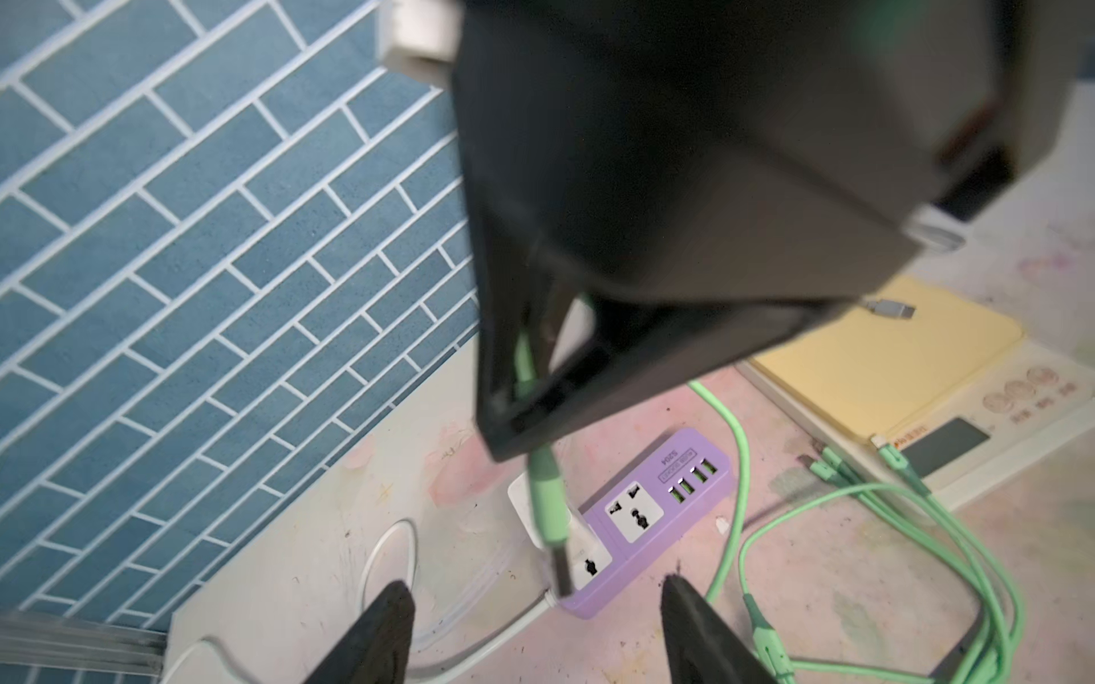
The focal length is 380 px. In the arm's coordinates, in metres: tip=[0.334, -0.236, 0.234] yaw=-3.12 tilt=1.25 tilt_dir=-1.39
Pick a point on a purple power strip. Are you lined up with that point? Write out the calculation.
Purple power strip: at (686, 459)
Going straight down, the gripper lands at: (682, 680)
Offset right in the image: about 0.038 m
Offset up in the image: about 0.125 m
Image right, in the arm's axes = (cos(yaw), sin(yaw)) = (cos(-3.12), sin(-3.12)) = (-1.000, -0.022)
Image up, in the arm's axes = (-sin(yaw), cos(yaw)) = (0.022, -1.000)
Move = offset right * image right + offset up * image up = 0.038 * (-1.000, -0.022) + 0.125 * (0.022, -1.000) = (-0.035, -0.126) m
Goal = tip + move = (0.334, -0.236) + (-0.035, -0.126) = (0.299, -0.362) m
Length of the move = sqrt((-0.035)^2 + (-0.126)^2) = 0.131 m
Lined up (within 0.02 m)? 0.131 >= 0.02, so no
